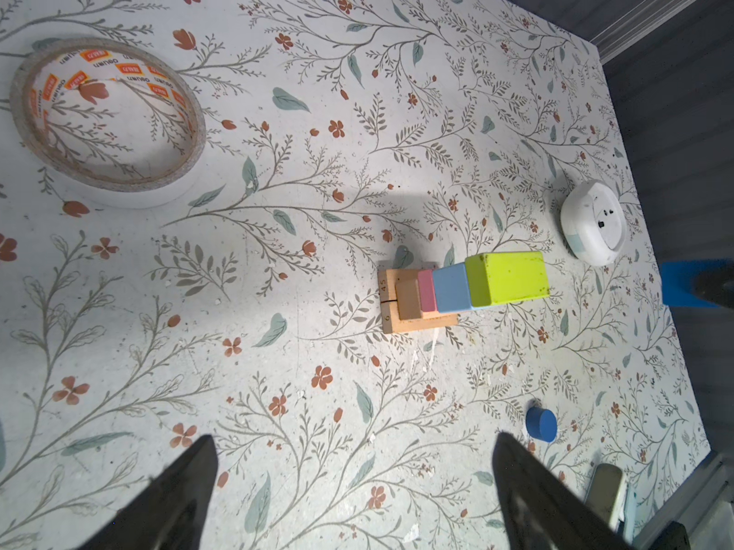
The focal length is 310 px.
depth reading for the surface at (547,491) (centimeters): 7.2
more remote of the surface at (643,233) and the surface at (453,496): surface at (643,233)
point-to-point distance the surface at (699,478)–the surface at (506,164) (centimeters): 56.2
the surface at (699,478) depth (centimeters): 50.7
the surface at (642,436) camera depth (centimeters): 44.3
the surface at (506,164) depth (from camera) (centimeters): 40.0
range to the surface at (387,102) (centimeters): 31.6
